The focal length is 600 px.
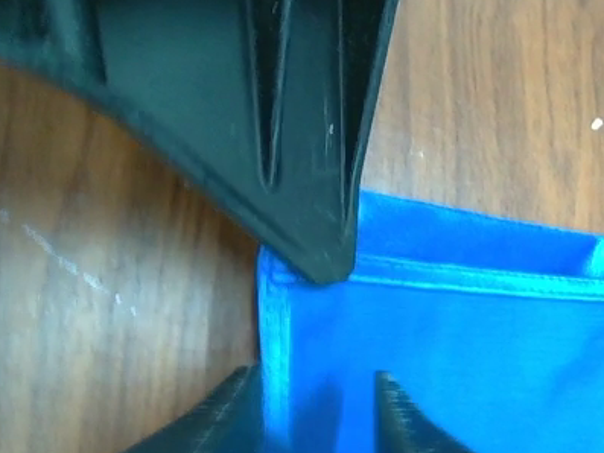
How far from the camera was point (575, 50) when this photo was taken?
9.12 inches

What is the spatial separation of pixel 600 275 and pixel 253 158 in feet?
0.449

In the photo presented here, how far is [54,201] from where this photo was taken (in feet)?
0.566

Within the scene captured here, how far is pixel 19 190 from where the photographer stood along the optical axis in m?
0.171

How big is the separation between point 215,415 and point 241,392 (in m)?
0.015

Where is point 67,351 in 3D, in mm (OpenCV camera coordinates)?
(-64, 34, 164)

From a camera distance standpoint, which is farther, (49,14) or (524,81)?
(524,81)

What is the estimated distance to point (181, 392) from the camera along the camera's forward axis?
0.552 feet

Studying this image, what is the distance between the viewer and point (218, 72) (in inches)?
4.90

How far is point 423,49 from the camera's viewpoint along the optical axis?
21.4 cm

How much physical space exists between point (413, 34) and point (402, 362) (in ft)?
0.379

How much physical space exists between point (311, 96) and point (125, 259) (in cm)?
7.4

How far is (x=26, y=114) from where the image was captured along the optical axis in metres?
0.176

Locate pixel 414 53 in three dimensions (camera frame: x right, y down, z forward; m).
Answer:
(0.040, -0.060, 0.212)

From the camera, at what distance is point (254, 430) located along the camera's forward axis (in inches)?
5.77

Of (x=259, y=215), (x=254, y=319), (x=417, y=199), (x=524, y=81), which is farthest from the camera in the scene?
(x=524, y=81)

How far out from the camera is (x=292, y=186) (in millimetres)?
141

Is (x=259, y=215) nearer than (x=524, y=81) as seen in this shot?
Yes

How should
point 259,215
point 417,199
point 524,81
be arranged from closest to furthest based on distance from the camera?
1. point 259,215
2. point 417,199
3. point 524,81

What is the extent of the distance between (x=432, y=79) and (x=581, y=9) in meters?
0.078

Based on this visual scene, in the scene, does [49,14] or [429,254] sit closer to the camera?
[49,14]

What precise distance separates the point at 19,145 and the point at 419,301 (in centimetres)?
12.4

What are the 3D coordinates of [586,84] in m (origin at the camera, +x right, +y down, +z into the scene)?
(0.111, -0.056, 0.229)
